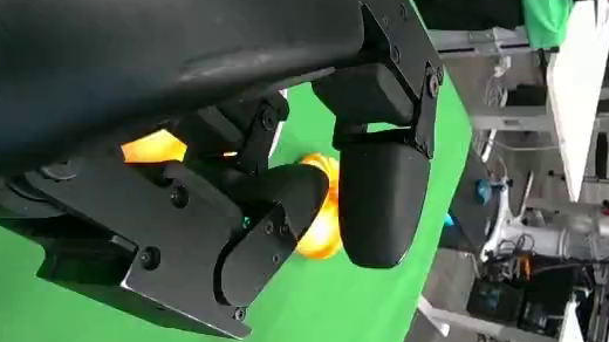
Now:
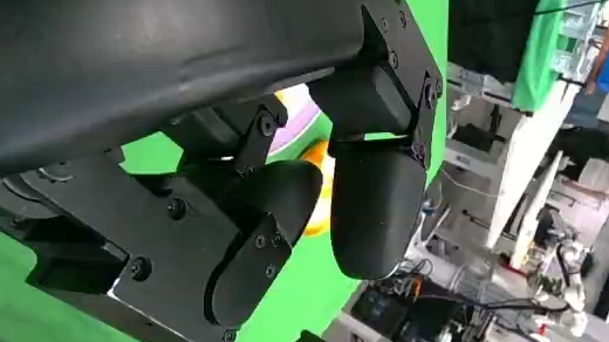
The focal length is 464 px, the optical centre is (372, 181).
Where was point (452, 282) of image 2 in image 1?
[560, 249]
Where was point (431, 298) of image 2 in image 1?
[544, 271]
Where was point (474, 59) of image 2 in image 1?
[470, 17]
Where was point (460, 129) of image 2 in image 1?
[513, 93]
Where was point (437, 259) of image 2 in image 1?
[536, 230]
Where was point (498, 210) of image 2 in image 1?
[566, 160]
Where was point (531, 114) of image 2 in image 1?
[557, 48]
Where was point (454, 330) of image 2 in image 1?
[582, 296]
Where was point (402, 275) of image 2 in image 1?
[506, 258]
